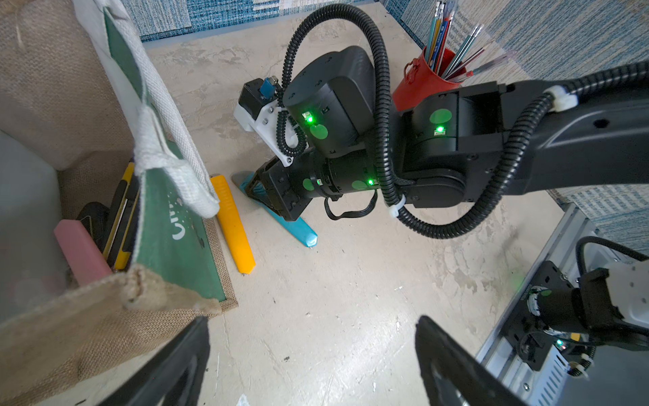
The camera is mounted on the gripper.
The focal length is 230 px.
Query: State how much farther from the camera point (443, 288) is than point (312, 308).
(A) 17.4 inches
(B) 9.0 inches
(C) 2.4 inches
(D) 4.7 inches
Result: (C)
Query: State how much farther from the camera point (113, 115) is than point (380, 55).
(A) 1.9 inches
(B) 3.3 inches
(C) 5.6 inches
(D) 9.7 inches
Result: (B)
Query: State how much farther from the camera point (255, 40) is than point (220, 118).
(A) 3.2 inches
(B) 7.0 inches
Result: (A)
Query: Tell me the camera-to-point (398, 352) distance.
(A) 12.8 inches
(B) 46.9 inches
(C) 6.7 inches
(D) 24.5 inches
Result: (A)
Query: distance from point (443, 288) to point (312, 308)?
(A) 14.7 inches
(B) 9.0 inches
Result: (B)
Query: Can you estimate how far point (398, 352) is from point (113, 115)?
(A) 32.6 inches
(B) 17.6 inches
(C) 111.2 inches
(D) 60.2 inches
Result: (B)
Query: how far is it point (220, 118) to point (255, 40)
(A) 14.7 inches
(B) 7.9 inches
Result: (B)
